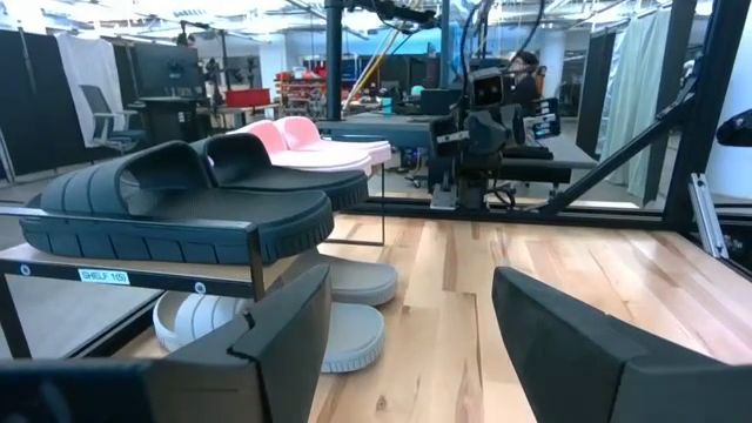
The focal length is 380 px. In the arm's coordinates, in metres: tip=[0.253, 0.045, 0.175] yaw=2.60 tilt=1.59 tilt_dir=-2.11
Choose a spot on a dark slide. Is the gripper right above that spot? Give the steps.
Dark slide: pixel (166, 165)
Where the gripper would land: below the picture
Gap right in the picture ≈ -0.180 m
Gap up in the picture ≈ 0.196 m
Picture right, in the arm's axes = (cos(yaw), sin(yaw)) = (cos(2.60), sin(2.60)) = (-0.857, 0.516)
Picture up, in the arm's axes = (-sin(yaw), cos(yaw)) = (-0.516, -0.857)
Move = gap right × picture right + gap up × picture up = -0.180 × (-0.857, 0.516) + 0.196 × (-0.516, -0.857) = (0.053, -0.261) m
Target = tip + move = (0.253, 0.045) + (0.053, -0.261) = (0.306, -0.216) m
Length of the move = √(0.053² + (-0.261)²) = 0.266 m
Lined up (within 0.02 m)? 0.266 ≥ 0.02, so no
